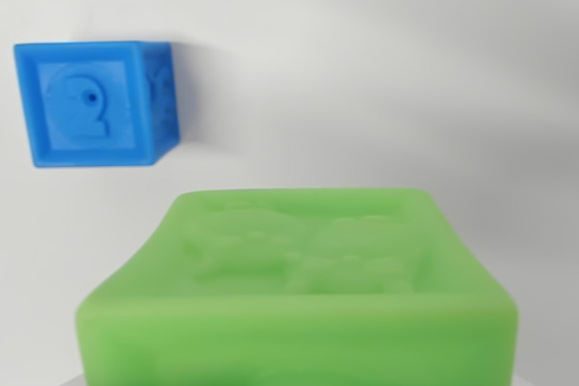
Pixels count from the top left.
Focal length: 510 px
Q1. i wonder if the smaller-looking blue cube is wider than 3 cm
Yes or no?
A1. yes

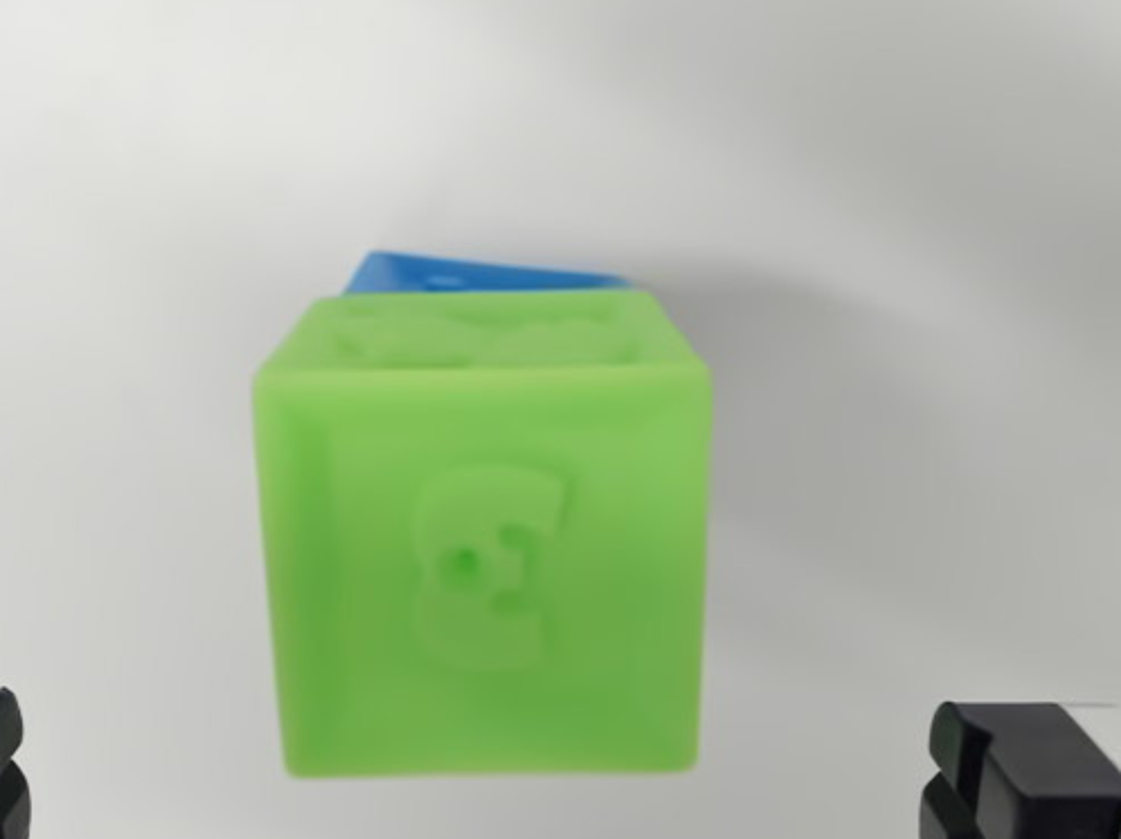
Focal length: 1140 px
Q2. i wonder if the large green cube near 485,462 is wider than 10 cm
Yes or no?
A2. no

